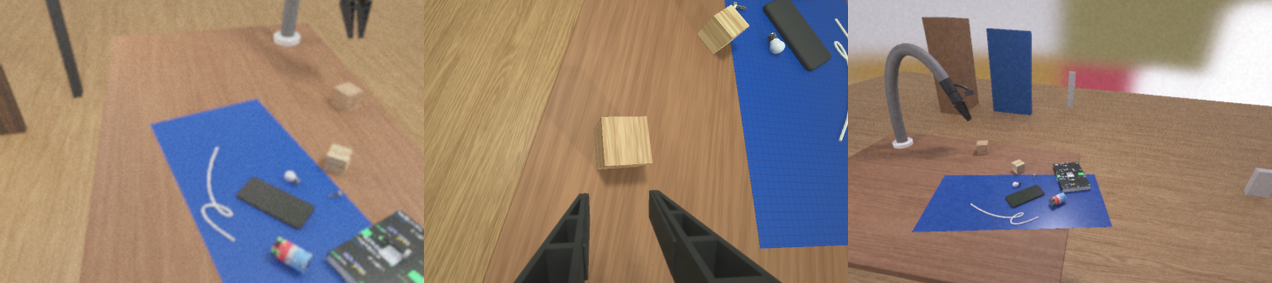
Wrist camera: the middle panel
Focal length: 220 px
how do i move the hand so it points straight at the bolt at (738,6), left/right and up/down
[centimeters] 24.2 to the right, 18.6 up
how do i move the hand so it points straight at the cube at (722,29), left/right and up/down
[centimeters] 17.6 to the right, 13.2 up
how do i move the hand so it points straight at the bulb at (775,43), left/right and up/down
[centimeters] 29.3 to the right, 11.8 up
What's the distance from my viewpoint to the bolt at (738,6)? [centimeters] Digits only. 38.8
How far should you strafe to line up with the block at (622,142)? [centimeters] 1.7 to the right
How far in the gripper's pointing direction does the cube at (722,29) lie beyond the fingertips? [centimeters] Digits only. 24.0
